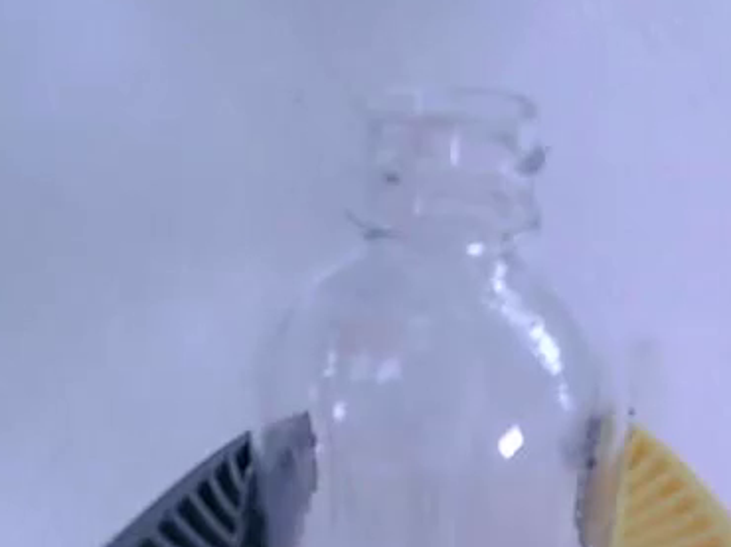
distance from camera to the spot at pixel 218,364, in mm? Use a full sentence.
The spot at pixel 218,364 has a depth from the camera of 242 millimetres.
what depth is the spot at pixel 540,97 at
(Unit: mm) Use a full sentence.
The distance from the camera to the spot at pixel 540,97 is 229 millimetres.
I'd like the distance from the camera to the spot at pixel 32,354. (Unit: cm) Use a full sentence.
In this image, the depth of the spot at pixel 32,354 is roughly 25 centimetres.
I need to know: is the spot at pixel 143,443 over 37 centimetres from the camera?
No.
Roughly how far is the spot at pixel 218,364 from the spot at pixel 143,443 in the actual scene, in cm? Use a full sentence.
From the spot at pixel 218,364 to the spot at pixel 143,443 it is 3 centimetres.
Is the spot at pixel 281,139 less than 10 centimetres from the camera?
No.
